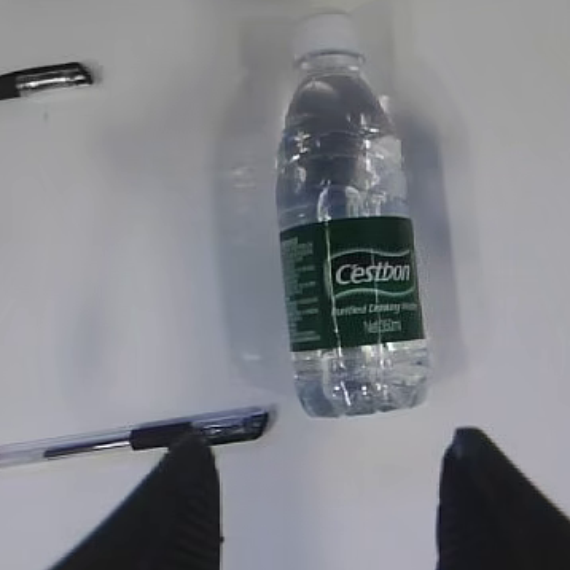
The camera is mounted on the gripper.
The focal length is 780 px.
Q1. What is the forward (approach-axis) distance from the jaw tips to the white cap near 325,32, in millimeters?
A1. 260 millimeters.

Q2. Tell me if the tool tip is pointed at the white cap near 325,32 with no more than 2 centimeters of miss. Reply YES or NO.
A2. NO.

